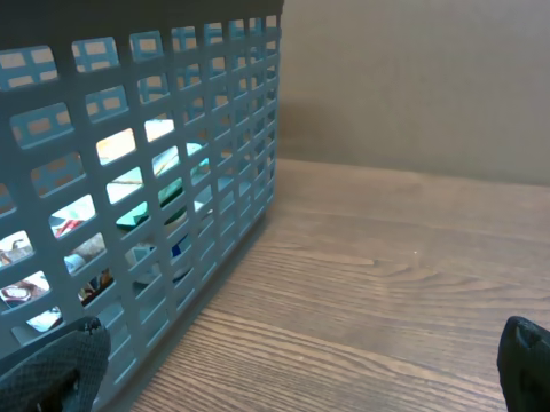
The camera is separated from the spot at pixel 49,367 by 0.076 meters.
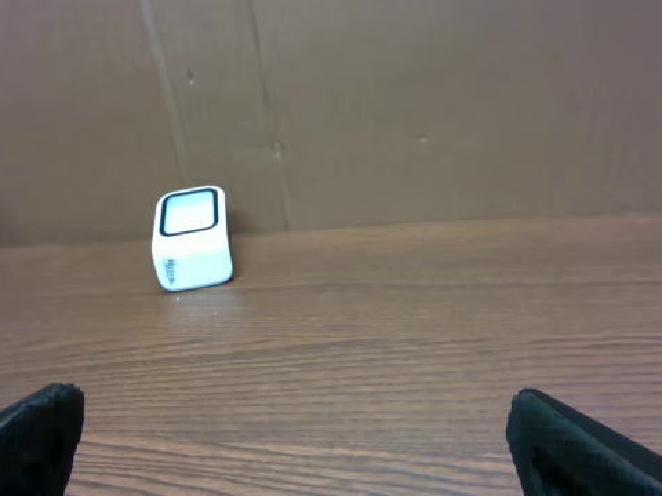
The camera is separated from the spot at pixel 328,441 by 0.320 meters.
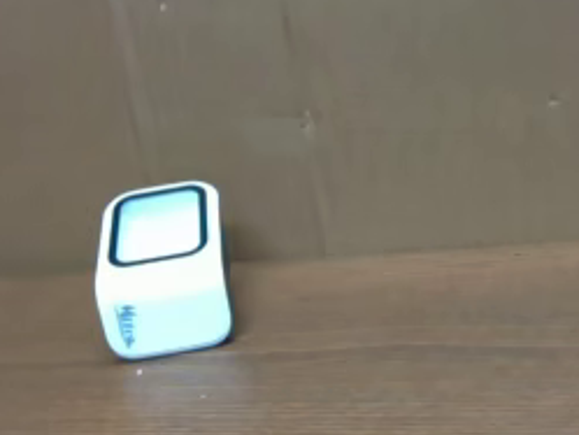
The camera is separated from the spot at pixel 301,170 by 0.668 meters.
